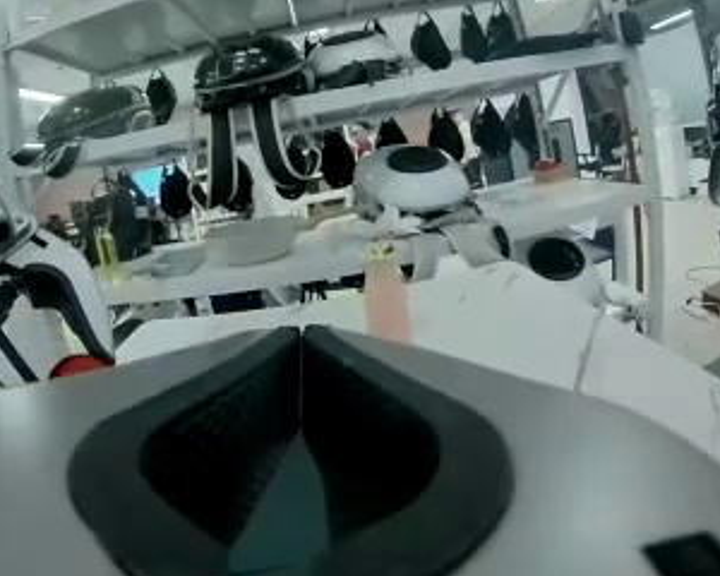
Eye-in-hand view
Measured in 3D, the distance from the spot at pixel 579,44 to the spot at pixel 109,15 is 1.350 m.
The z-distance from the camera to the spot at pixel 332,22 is 1.178 m.
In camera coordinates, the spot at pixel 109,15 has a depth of 0.683 m.
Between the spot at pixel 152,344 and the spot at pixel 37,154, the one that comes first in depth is the spot at pixel 152,344.
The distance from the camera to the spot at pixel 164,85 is 1.215 m.
